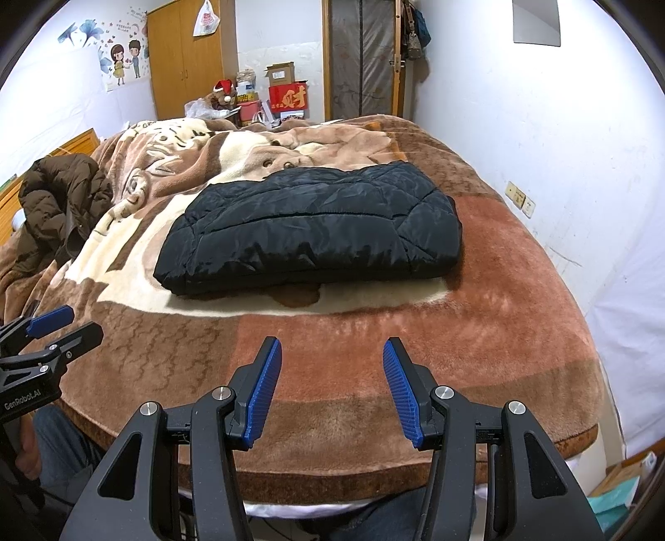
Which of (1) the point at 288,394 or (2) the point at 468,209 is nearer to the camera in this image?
(1) the point at 288,394

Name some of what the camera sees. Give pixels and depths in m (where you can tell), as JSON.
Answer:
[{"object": "black quilted jacket", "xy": [316, 225], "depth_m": 0.342}, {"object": "wooden wardrobe", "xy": [191, 58]}, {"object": "door", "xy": [362, 58]}, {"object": "bed", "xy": [416, 470], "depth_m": 0.193}]

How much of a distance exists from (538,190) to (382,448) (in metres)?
1.343

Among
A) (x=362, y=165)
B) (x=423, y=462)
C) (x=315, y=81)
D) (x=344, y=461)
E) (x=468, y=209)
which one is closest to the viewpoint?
(x=423, y=462)

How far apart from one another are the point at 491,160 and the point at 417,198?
1383mm

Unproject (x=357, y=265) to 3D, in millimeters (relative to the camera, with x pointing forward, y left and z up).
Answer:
(341, -35, 20)

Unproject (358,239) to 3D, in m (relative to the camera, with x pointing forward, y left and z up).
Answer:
(0.336, -0.037, 0.055)

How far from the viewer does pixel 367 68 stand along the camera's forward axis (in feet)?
7.354

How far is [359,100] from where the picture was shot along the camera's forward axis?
100.66 inches

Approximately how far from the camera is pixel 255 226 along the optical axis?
35.1 centimetres

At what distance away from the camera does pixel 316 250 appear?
1.099 ft

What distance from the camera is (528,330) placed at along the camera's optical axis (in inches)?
10.99

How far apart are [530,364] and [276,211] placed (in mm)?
417

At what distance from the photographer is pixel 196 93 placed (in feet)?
5.547

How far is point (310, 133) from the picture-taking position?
816mm

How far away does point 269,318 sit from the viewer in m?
0.371

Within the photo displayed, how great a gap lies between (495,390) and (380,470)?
167mm

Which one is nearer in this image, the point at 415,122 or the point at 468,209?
the point at 468,209
